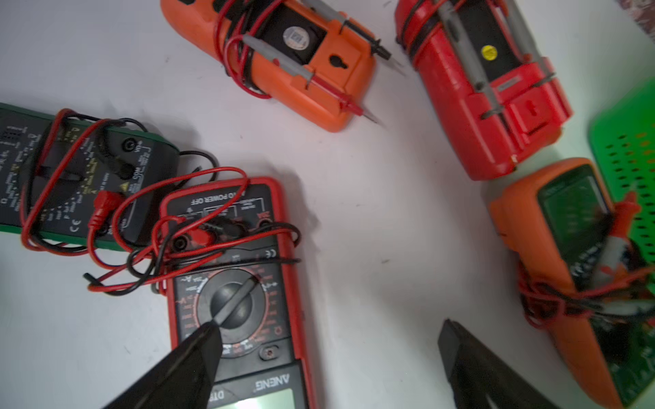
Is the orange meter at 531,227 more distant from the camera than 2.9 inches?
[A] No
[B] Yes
B

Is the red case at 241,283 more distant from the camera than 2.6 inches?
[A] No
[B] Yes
B

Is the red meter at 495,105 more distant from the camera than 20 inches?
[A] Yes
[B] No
B

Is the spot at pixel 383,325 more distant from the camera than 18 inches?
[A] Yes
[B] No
B

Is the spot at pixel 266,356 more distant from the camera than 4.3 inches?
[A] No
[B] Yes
B

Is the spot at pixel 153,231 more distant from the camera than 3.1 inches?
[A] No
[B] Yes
B

